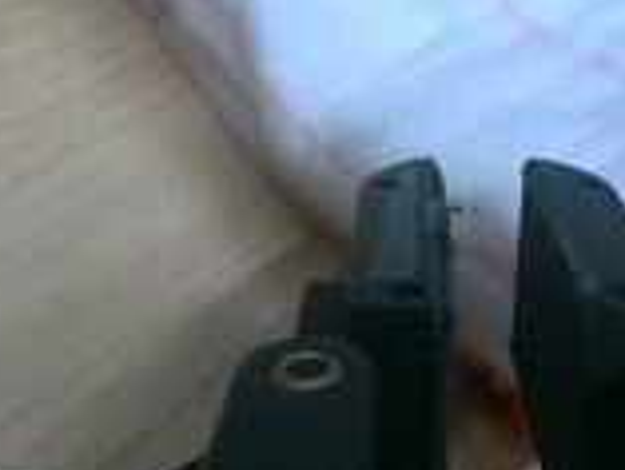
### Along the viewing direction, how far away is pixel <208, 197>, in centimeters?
13.5 cm.

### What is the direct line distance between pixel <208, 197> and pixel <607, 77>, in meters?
0.062 m.

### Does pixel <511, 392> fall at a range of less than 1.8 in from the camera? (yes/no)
No.

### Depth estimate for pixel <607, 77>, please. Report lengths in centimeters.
12.0 cm.

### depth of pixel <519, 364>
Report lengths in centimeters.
9.4 cm.

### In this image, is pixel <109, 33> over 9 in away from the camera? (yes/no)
No.

